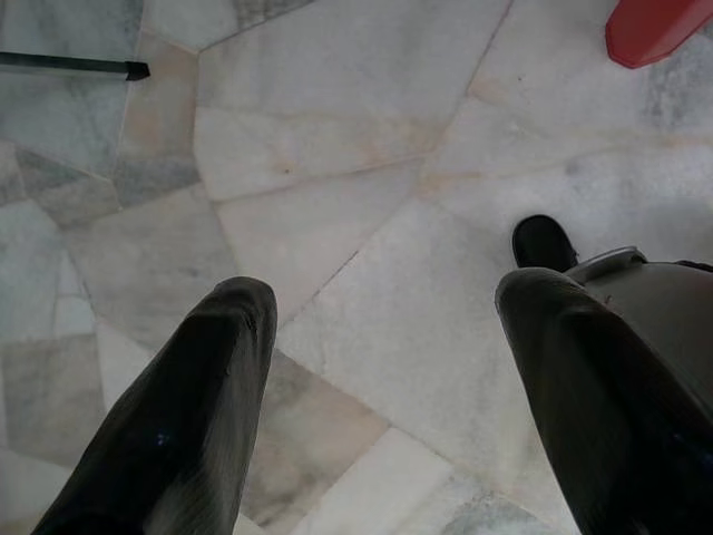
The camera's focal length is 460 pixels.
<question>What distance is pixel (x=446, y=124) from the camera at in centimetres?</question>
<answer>Roughly 63.0 centimeters.</answer>
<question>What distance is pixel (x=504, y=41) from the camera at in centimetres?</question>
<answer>Roughly 60.2 centimeters.</answer>
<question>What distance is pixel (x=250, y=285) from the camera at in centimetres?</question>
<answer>Roughly 9.4 centimeters.</answer>
